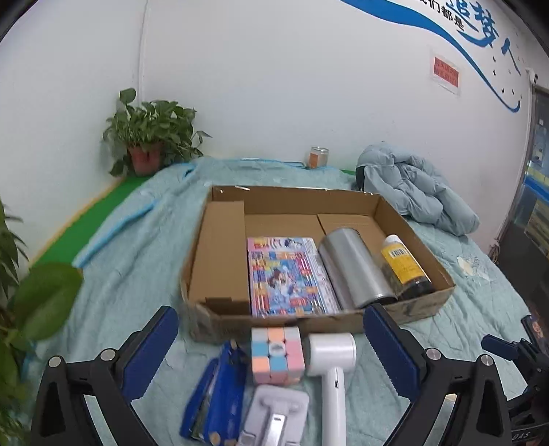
Q: I want to know how far the small jar at pixel (318, 157) is from the camera.
A: 978 mm
Q: When you look at this photo, can you tell me which of the two, the yellow label at pixel (404, 268) or the pale grey stand at pixel (273, 421), is positioned farther away from the camera that took it?
A: the yellow label
Q: Please determine whether the light blue jacket at pixel (415, 188) is closer to the camera than the pastel cube at pixel (277, 354). Return a boolean.
A: false
Q: What distance separates the open cardboard box at pixel (419, 308) from the camera?
A: 289 mm
